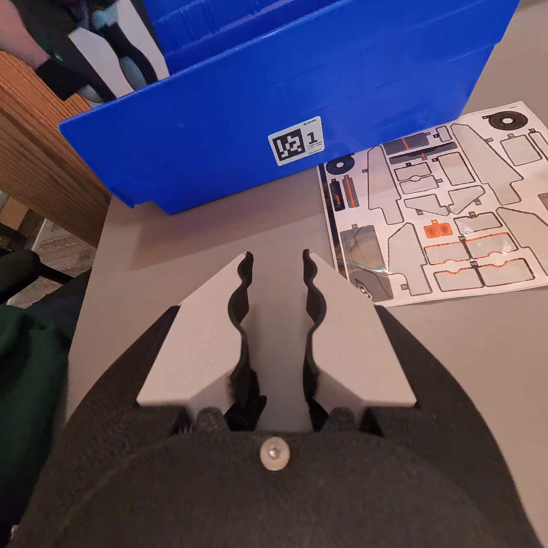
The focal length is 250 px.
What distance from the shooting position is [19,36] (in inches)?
7.43

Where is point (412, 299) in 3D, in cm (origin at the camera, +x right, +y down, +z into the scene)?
(8.5, 1.6, 15.3)

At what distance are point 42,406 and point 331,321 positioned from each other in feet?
0.73

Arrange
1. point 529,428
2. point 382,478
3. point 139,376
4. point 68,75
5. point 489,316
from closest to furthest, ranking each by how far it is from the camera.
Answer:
point 382,478 → point 139,376 → point 529,428 → point 489,316 → point 68,75

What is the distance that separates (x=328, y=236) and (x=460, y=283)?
8.9 centimetres

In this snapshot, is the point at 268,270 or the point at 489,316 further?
the point at 268,270

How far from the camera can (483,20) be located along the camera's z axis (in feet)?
0.47

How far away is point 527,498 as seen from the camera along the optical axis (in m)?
0.10

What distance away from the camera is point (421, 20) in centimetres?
13.9

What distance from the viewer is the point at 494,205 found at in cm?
16.5

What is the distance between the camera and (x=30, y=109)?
0.36 meters

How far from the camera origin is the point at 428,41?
14.9cm

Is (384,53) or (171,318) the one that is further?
(384,53)

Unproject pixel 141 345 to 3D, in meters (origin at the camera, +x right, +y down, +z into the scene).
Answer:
(-0.040, 0.022, 0.077)

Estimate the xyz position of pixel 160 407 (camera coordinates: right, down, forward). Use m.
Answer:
(-0.027, 0.032, 0.061)

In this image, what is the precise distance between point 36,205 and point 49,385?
1.478 ft

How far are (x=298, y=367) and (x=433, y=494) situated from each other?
11.5 centimetres

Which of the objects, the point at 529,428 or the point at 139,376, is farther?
the point at 529,428

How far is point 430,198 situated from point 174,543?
213mm

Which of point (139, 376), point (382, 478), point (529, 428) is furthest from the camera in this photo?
point (529, 428)

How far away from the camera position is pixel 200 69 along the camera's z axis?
5.58 inches

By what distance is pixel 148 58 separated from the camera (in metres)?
0.23

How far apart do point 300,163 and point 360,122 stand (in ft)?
0.18
